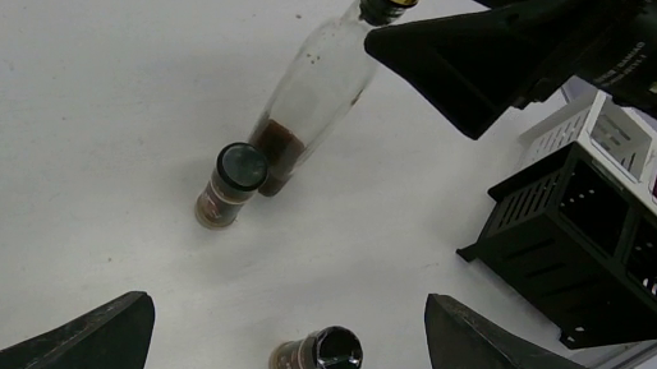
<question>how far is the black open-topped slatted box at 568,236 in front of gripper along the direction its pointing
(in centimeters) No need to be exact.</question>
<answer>22cm</answer>
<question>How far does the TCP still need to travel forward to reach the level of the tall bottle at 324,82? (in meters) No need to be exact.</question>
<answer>0.22m</answer>
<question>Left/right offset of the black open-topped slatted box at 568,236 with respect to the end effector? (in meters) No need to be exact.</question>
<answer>right 0.25m</answer>
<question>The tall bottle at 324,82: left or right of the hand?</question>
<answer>right</answer>
